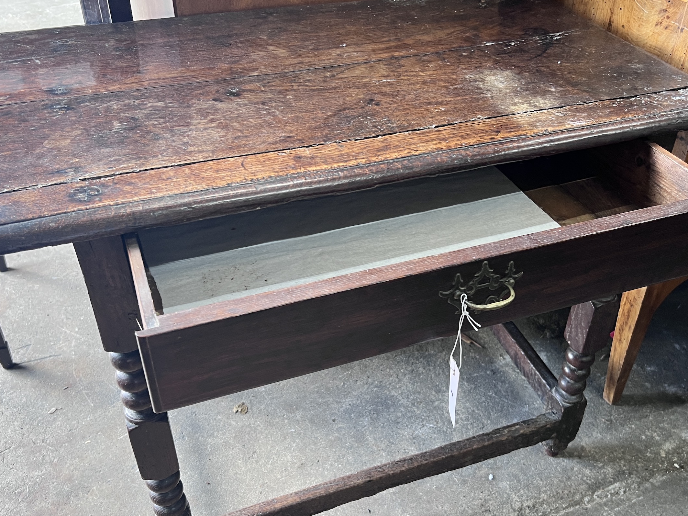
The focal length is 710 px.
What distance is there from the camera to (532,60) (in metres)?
1.30

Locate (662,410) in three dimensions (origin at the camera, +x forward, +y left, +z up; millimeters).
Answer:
(1663, -760, -363)

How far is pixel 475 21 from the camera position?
1461mm

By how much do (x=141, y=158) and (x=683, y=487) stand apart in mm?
1276

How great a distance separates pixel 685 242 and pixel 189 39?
94 centimetres

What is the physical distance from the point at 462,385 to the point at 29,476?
39.7 inches

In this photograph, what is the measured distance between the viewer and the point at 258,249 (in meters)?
1.08

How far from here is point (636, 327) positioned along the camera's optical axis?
1.57 metres

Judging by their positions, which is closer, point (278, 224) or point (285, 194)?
point (285, 194)

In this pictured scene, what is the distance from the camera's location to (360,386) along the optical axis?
1759 mm

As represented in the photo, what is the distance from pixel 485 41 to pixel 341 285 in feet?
2.41

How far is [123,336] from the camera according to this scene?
1.08m

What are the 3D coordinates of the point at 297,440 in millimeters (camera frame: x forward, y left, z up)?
(1614, 106, -418)

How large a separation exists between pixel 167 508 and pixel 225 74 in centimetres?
75

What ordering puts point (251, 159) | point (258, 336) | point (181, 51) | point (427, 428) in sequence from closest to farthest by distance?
1. point (258, 336)
2. point (251, 159)
3. point (181, 51)
4. point (427, 428)

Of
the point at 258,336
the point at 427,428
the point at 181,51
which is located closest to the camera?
the point at 258,336

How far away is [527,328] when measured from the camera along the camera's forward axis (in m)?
1.92

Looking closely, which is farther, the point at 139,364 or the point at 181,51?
the point at 181,51

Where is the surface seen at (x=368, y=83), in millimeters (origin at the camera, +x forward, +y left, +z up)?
(1224, -42, 296)

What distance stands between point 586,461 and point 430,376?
43cm

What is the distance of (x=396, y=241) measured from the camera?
1087 mm

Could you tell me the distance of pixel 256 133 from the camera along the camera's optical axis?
1.08m
